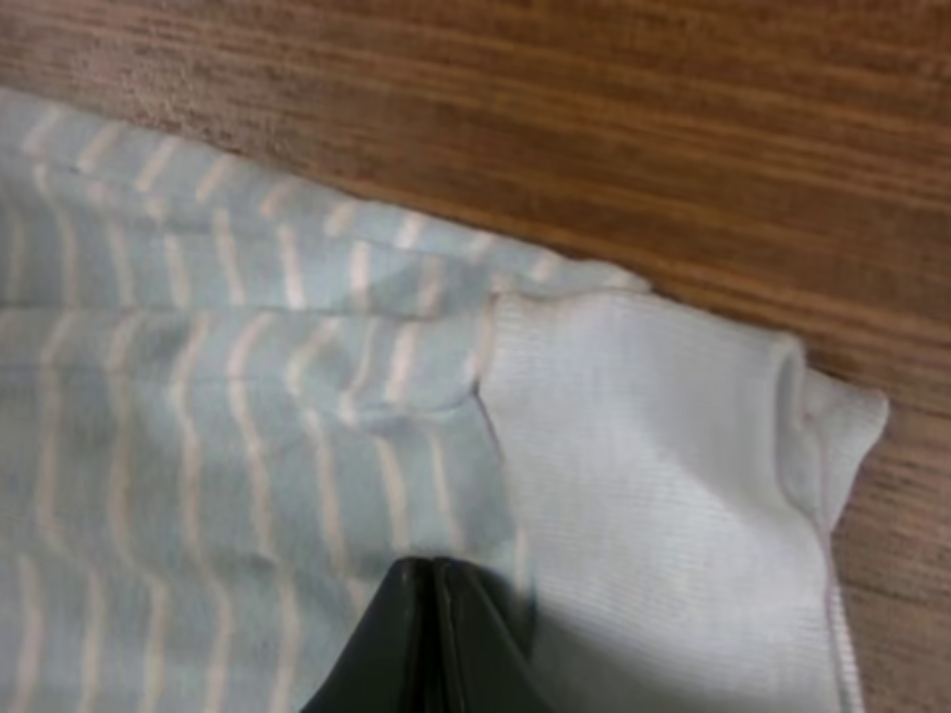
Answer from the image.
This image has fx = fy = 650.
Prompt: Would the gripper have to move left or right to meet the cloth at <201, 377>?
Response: Left

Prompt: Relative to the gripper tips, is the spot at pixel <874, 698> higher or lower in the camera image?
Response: Lower

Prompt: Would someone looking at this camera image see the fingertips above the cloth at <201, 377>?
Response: No

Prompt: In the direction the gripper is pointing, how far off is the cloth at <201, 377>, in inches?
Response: About 0.6 inches

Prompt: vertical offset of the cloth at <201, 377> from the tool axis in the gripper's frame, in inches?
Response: Up by 1.1 inches

